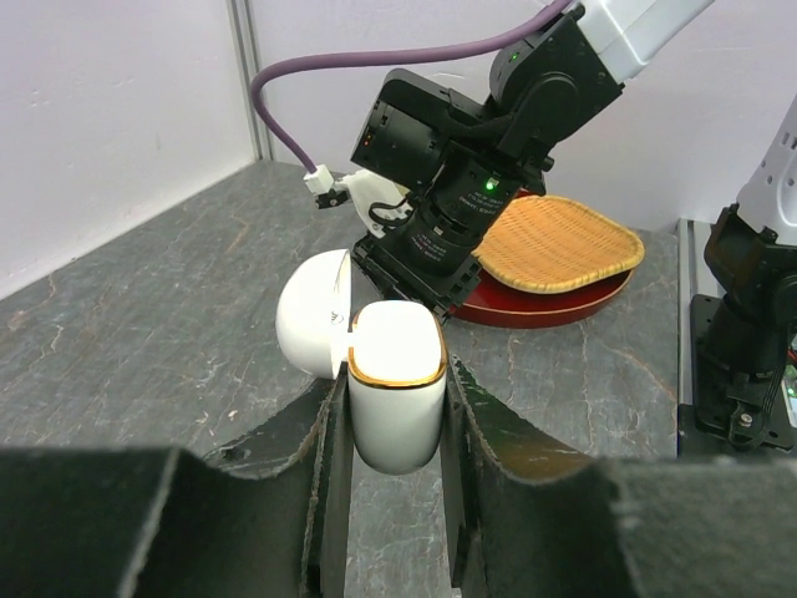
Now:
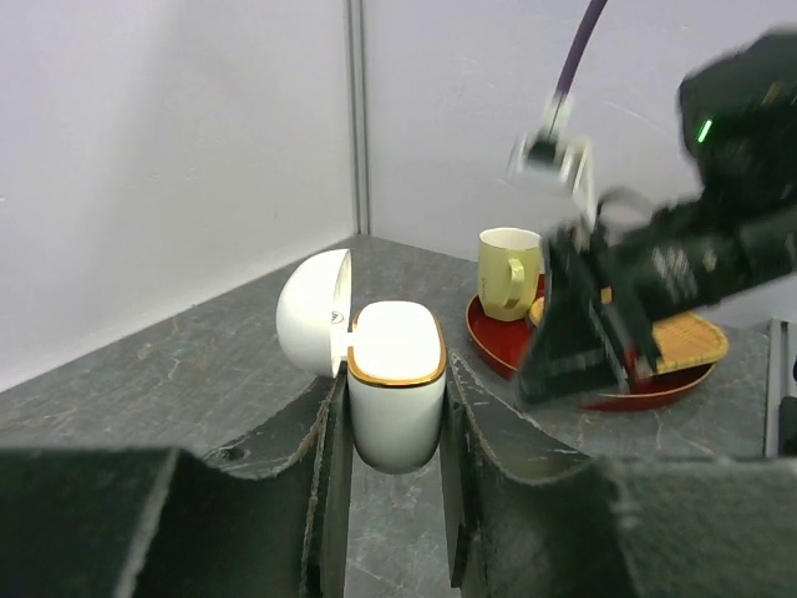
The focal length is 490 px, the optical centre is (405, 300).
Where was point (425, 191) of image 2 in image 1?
[328, 106]
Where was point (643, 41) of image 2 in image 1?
out of view
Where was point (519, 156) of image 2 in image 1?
moved
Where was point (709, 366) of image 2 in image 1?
[627, 273]
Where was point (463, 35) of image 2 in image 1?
out of view
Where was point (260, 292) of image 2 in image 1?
[153, 235]
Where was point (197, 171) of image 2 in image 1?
[44, 95]
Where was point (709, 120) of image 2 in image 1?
moved
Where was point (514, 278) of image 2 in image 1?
hidden
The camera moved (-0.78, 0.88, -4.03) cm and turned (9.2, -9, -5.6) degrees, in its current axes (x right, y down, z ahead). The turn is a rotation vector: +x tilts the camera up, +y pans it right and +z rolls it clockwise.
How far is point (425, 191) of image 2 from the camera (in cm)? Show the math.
Same point in image 1: (328, 106)
Lens distortion: small
With the camera's turn undone = (328, 106) rotated by (-9.2, 9, 5.6) degrees = (422, 191)
Disparity in x = 422 - 425 = -3 px, too small to triangulate
Depth by eye ~ 92.2 cm
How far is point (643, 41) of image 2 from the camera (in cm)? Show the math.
Same point in image 1: out of view, so can't triangulate
Depth by eye ~ 64.0 cm
